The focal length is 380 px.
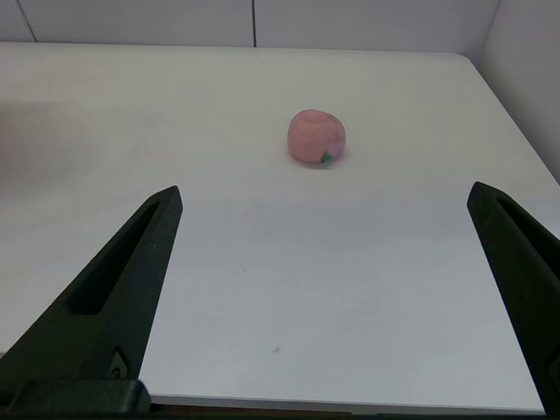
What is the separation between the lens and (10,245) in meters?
0.322

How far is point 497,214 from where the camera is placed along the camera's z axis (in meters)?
0.104

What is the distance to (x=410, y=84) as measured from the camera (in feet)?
1.778

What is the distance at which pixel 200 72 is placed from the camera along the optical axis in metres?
0.578

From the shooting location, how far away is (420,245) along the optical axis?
0.315 m

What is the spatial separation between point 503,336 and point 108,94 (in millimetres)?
536

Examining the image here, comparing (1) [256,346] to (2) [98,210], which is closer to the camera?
(1) [256,346]

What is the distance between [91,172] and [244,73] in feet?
0.922

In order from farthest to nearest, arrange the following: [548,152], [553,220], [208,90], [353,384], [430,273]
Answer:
[208,90] → [548,152] → [553,220] → [430,273] → [353,384]

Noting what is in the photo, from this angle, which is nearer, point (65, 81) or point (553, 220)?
point (553, 220)

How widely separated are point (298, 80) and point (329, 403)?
449mm

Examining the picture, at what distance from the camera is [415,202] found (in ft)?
1.169

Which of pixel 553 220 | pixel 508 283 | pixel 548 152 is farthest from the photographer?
pixel 548 152

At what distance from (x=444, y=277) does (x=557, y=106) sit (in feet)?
0.968

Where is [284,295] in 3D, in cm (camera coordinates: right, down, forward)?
(0.3, 6.4, 28.2)

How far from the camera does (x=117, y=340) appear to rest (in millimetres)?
75

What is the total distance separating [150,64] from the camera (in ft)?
1.960

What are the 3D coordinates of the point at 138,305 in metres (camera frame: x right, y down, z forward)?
(-0.032, 0.022, 0.086)

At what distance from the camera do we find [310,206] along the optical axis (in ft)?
1.161

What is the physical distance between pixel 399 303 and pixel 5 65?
681 millimetres

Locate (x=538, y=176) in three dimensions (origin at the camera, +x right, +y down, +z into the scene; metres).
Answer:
(0.271, -0.035, 0.385)

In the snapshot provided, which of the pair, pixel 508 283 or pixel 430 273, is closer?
pixel 508 283

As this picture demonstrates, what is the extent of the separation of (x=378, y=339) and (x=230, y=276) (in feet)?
0.391
